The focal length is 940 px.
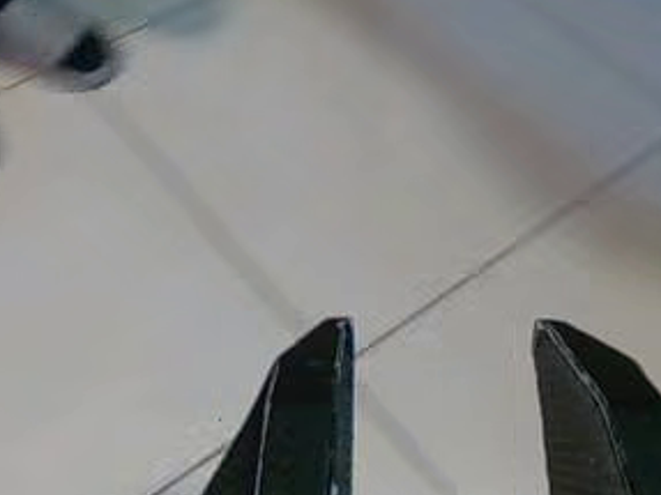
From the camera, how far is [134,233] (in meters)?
1.021

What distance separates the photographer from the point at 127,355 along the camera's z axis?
93.9 centimetres

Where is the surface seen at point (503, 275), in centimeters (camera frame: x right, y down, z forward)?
(18.2, 3.0, 98.8)

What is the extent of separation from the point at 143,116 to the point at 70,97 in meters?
0.095

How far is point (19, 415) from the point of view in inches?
35.63

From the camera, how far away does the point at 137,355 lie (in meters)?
0.939

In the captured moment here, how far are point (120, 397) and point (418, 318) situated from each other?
0.301m

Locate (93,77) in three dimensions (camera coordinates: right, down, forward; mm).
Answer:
(-282, -203, 1135)

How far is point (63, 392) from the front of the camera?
918 mm

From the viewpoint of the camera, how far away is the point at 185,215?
3.397ft

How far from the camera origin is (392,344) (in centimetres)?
94.4

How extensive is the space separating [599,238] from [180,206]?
459 millimetres

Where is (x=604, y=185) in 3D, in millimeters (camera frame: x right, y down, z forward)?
(311, -70, 1056)

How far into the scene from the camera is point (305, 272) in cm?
99.3

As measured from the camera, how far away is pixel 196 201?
1046 millimetres
